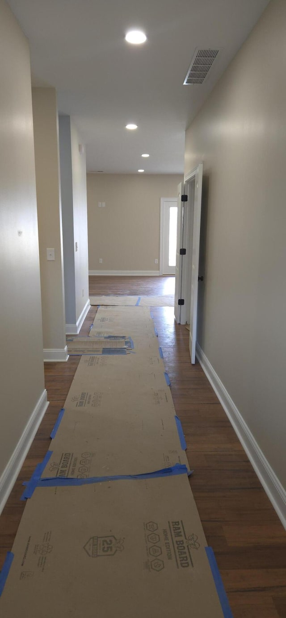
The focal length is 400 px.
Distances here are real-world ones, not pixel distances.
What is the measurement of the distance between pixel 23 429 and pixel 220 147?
2668 millimetres

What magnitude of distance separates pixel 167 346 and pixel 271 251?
2.70 metres

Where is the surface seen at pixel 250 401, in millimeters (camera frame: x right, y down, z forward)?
(668, 580, 2486)

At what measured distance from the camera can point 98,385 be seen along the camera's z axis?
3.45 metres

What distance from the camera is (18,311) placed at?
2.31m

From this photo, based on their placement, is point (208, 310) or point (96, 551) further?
point (208, 310)

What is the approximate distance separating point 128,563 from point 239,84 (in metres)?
2.94

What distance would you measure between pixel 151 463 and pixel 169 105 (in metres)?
3.41

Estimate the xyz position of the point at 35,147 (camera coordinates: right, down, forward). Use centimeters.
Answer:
(-99, -148, 366)

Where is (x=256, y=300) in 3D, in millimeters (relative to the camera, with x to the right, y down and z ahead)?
(675, -53, 2365)

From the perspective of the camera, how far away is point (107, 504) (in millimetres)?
1990

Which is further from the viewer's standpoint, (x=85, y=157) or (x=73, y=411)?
(x=85, y=157)

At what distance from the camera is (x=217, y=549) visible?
175 cm

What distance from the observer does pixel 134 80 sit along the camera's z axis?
3.32 m

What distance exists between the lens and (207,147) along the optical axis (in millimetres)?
3896

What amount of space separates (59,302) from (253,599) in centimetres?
297

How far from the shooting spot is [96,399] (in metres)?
3.18

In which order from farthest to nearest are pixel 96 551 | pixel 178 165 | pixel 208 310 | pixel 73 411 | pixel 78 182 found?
pixel 178 165 → pixel 78 182 → pixel 208 310 → pixel 73 411 → pixel 96 551

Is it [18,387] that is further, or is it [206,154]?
[206,154]

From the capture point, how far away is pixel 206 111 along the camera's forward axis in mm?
3865

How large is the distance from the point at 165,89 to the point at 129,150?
120 inches

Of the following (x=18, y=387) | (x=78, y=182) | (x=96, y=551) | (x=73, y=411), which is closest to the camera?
(x=96, y=551)

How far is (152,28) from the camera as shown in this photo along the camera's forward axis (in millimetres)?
2473
